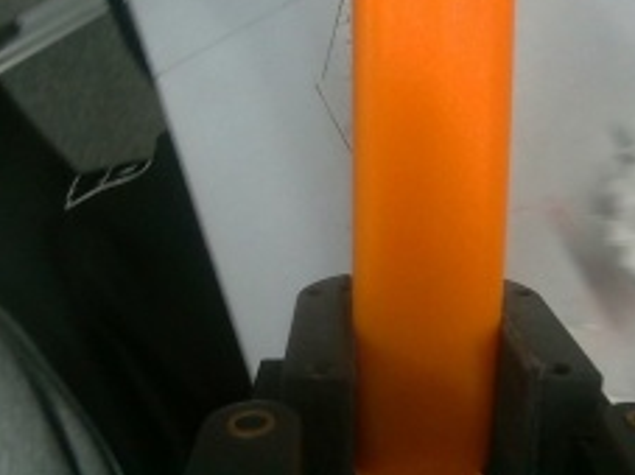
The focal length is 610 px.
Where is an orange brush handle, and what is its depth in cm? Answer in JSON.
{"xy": [432, 6], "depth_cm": 7.8}
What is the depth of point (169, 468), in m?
0.279
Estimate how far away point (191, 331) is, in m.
0.290
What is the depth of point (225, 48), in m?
0.227
